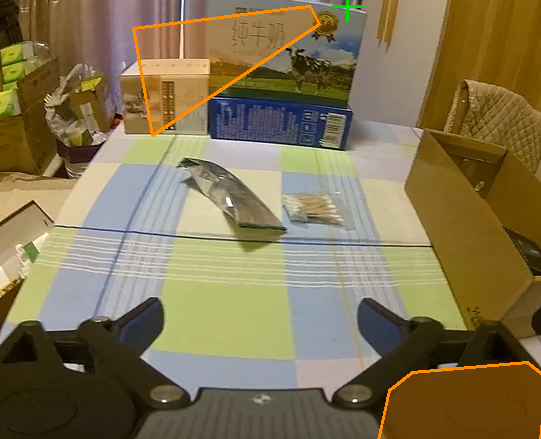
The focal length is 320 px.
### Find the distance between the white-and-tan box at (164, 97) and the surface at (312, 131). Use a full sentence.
A straight line from the white-and-tan box at (164, 97) to the surface at (312, 131) would be 0.303 metres long.

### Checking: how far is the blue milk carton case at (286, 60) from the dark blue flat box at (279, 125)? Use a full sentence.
Measured point to point, the blue milk carton case at (286, 60) and the dark blue flat box at (279, 125) are 0.132 metres apart.

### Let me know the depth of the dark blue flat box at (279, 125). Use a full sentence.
In camera coordinates, the dark blue flat box at (279, 125) has a depth of 0.617 metres.

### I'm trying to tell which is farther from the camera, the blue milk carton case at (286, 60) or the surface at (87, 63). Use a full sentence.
Comparing how far the blue milk carton case at (286, 60) and the surface at (87, 63) are from the camera, the farther is the surface at (87, 63).

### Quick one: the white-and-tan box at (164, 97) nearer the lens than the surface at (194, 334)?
no

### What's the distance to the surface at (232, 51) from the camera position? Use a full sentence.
The distance from the camera to the surface at (232, 51) comes out to 0.522 metres.

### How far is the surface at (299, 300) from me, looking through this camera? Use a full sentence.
The distance from the camera to the surface at (299, 300) comes out to 0.369 metres.

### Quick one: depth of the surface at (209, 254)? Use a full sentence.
From where the picture was taken, the surface at (209, 254) is about 0.408 metres away.

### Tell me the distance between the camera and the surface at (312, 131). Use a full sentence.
The estimated depth of the surface at (312, 131) from the camera is 0.627 metres.

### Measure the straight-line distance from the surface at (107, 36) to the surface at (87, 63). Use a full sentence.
The 3D distance between the surface at (107, 36) and the surface at (87, 63) comes to 0.186 metres.

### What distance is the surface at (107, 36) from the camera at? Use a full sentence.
The distance from the camera to the surface at (107, 36) comes out to 1.287 metres.

